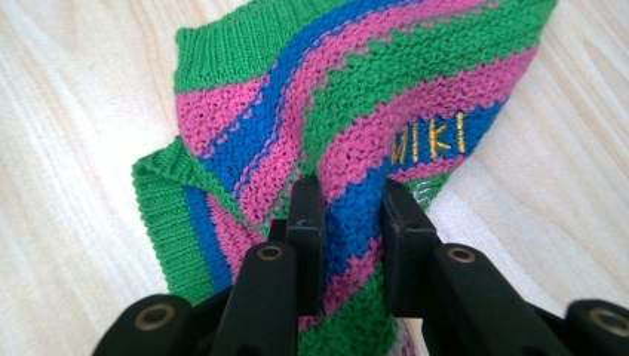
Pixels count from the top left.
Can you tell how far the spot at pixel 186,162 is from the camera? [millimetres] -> The spot at pixel 186,162 sits about 100 mm away.
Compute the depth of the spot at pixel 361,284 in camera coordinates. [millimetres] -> Roughly 80 mm.
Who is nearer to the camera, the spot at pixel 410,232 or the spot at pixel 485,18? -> The spot at pixel 410,232, it seems.
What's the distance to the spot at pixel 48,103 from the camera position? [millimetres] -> About 128 mm.
